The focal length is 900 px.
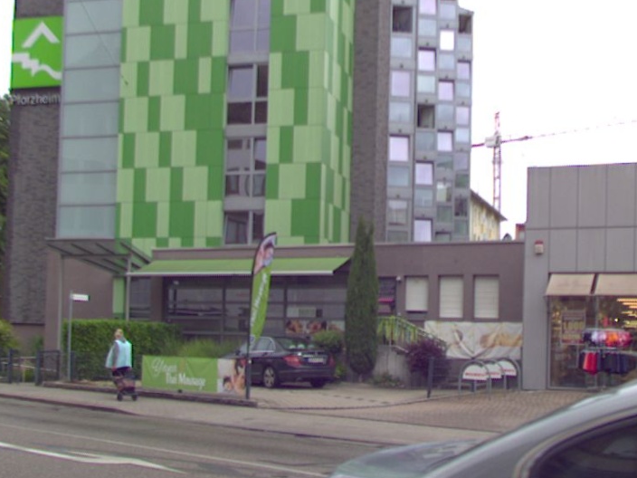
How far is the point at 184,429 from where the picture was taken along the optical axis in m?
15.7

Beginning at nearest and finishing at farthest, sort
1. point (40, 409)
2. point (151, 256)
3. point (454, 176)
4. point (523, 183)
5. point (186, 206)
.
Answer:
1. point (40, 409)
2. point (523, 183)
3. point (151, 256)
4. point (186, 206)
5. point (454, 176)

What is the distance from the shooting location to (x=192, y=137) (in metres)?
33.9

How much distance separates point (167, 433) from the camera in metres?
14.5

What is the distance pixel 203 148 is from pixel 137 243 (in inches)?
167

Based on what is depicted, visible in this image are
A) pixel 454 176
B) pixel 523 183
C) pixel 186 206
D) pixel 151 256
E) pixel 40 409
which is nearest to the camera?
pixel 40 409

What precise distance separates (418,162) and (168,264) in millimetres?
16144

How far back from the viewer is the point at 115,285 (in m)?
34.2

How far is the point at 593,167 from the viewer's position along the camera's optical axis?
75.0 ft

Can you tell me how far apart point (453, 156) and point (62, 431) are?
35.7m

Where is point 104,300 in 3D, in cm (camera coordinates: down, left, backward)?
(228, 804, -3440)

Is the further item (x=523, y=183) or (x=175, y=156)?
(x=175, y=156)

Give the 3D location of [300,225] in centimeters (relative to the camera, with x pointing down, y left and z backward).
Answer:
(-41, 59, -3223)

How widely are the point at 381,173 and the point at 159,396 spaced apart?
16.8 meters

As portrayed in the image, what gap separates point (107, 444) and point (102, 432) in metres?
2.07

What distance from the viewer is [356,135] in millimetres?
35866

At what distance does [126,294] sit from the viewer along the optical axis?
34.3m

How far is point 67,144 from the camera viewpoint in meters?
35.8

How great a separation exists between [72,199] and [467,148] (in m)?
25.2

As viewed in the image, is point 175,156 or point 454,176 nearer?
point 175,156

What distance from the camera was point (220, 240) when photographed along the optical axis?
109 feet

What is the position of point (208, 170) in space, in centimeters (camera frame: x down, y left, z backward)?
(-239, 399, -3355)

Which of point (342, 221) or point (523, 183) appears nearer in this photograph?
point (523, 183)
